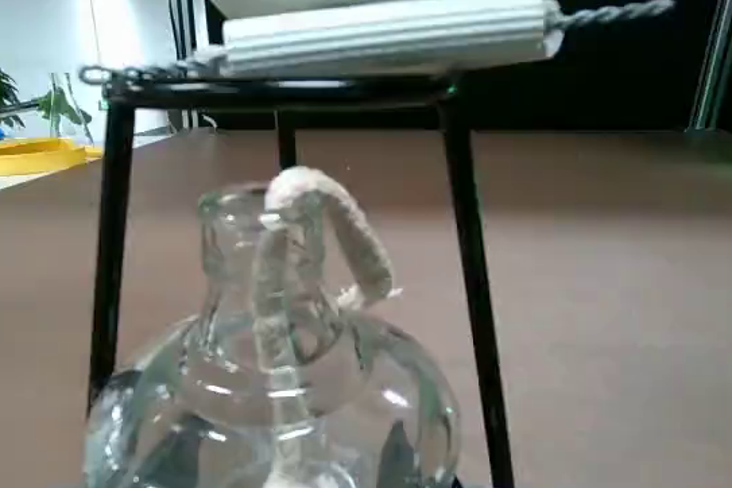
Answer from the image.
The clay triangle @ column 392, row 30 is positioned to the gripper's right.
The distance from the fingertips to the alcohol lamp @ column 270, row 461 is 54 millimeters.
